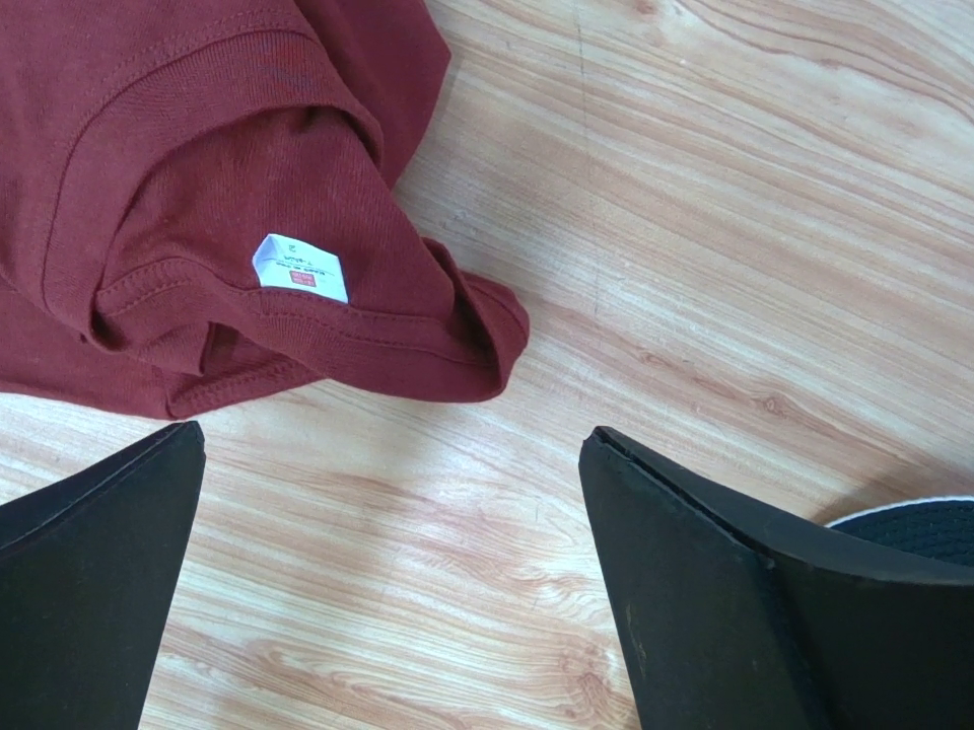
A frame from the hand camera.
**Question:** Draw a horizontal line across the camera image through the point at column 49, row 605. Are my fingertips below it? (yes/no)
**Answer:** no

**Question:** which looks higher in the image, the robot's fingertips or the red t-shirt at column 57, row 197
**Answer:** the red t-shirt at column 57, row 197

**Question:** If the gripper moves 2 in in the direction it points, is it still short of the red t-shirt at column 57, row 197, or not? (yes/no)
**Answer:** yes

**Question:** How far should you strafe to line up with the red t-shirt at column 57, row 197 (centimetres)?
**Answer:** left by 10.3 cm

